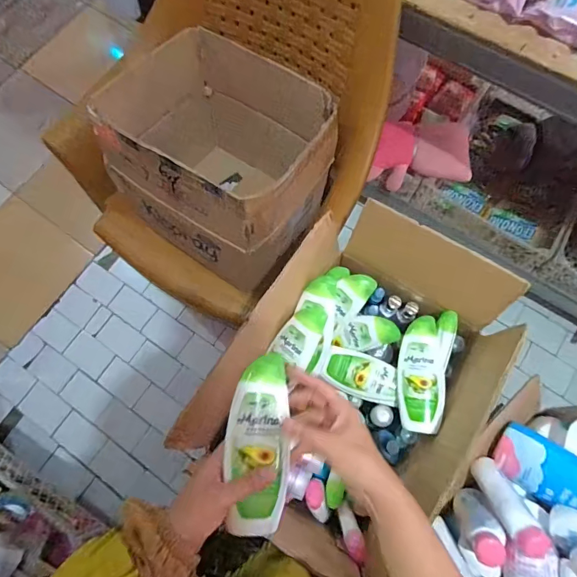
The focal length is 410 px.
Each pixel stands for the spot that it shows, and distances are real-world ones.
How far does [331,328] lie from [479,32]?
529 millimetres

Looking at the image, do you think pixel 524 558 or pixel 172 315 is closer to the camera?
pixel 524 558

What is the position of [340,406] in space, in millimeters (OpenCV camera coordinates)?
(57, 125, 442)

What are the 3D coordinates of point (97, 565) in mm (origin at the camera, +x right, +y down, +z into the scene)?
(-157, 227, 353)

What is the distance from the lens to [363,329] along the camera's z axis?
0.665m

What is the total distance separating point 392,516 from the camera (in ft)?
1.231

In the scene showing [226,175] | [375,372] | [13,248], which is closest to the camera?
[375,372]

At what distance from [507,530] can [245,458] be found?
0.347 meters

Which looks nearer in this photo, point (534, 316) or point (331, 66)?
point (331, 66)

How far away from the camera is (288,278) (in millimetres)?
587

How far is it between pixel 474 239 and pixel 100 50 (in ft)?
5.931

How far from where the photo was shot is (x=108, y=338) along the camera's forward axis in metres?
1.332

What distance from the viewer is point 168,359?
131.3cm

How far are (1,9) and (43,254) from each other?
100.7 cm

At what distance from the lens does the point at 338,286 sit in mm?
644

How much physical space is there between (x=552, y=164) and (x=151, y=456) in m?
1.452

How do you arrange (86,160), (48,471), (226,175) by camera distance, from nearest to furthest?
(86,160) → (226,175) → (48,471)

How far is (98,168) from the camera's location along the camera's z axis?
0.915m

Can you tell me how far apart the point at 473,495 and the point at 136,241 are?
2.946 feet

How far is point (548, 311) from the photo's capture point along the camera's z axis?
125.3 centimetres

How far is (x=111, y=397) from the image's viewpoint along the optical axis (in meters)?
1.296

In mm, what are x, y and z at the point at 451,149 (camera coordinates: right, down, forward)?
(456, -390, 1110)
